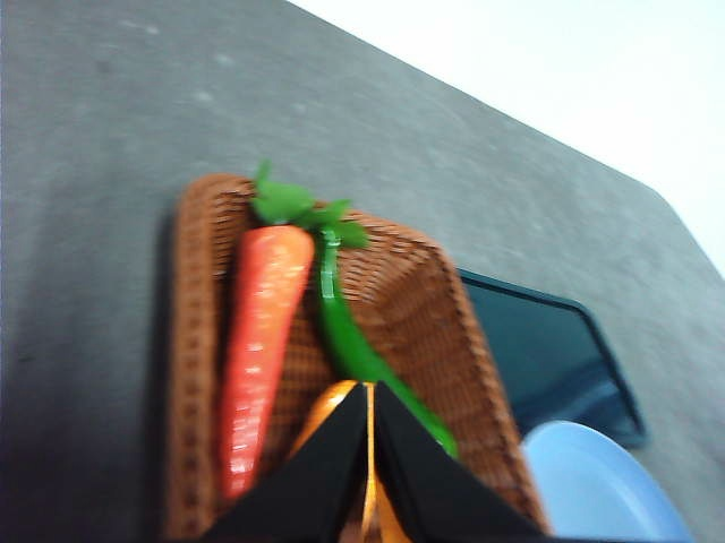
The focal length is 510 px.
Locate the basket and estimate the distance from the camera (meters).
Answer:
(436, 311), 0.363 meters

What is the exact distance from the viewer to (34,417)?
0.23 meters

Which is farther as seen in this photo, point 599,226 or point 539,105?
point 539,105

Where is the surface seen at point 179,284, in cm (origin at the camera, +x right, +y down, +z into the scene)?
(-9.3, 0.6, 24.2)

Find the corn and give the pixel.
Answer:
(326, 411)

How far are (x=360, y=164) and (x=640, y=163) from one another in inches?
31.11

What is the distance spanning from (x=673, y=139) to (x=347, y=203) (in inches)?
37.76

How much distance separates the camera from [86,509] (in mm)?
224

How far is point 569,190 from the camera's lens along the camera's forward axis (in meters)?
0.82

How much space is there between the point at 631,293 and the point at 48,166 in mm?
682

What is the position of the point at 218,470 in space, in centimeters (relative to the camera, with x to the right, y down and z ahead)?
(-7.3, 9.2, 23.8)

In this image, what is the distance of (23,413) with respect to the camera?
23.2 centimetres

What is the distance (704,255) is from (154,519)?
1122mm

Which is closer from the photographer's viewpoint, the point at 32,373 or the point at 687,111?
the point at 32,373

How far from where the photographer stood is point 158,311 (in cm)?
29.9

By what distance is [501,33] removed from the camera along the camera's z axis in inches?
30.18

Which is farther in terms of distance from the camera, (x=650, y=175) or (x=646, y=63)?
(x=650, y=175)

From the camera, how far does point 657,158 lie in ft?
3.50

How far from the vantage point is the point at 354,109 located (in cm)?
58.7
